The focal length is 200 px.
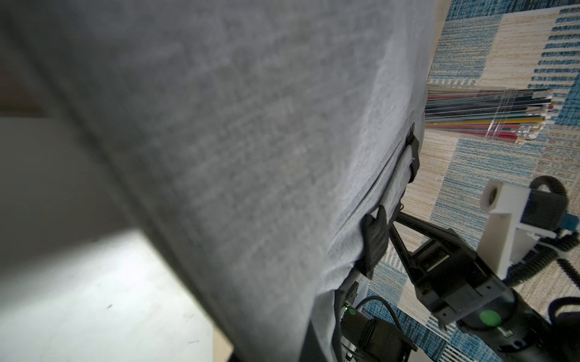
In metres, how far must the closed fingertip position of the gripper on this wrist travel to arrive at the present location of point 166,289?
0.069

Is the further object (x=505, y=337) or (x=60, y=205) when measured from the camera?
(x=505, y=337)

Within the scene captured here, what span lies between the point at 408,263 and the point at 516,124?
327mm

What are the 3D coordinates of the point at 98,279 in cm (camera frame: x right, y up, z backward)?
(-8.0, -4.2, -8.8)

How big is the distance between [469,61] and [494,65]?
5.3 centimetres

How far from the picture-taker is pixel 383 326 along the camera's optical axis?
445 mm

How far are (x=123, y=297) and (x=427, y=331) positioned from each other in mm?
870

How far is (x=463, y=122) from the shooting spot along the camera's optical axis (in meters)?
0.382

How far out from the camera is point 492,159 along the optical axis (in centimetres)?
52.3

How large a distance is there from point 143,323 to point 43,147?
0.309 feet

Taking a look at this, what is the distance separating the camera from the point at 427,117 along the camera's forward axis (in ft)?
1.358

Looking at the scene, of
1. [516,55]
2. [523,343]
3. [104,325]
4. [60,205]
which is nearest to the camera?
[60,205]

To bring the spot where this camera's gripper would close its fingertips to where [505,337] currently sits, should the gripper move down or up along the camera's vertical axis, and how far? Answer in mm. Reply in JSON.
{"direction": "down", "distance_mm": 96}

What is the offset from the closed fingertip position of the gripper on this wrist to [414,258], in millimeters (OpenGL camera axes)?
(159, -43, -150)

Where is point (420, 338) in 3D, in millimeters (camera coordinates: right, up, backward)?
(449, -495, -658)

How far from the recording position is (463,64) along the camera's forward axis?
54.4cm

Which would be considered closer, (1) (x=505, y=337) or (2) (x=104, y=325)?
(2) (x=104, y=325)

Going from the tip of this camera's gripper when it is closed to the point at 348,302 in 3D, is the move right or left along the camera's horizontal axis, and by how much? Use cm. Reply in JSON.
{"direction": "right", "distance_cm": 2.8}

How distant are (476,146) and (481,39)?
254 millimetres

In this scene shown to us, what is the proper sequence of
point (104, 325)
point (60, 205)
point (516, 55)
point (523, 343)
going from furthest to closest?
point (516, 55) > point (523, 343) > point (104, 325) > point (60, 205)

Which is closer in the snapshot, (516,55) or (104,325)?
(104,325)

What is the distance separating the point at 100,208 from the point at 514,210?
1.029 ft

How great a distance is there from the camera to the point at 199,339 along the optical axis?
64 millimetres

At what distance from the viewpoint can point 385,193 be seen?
18.8cm

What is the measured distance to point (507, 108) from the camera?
35.0 centimetres

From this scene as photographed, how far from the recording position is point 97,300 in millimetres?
90

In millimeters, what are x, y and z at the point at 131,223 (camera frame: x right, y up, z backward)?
(-68, -20, -91)
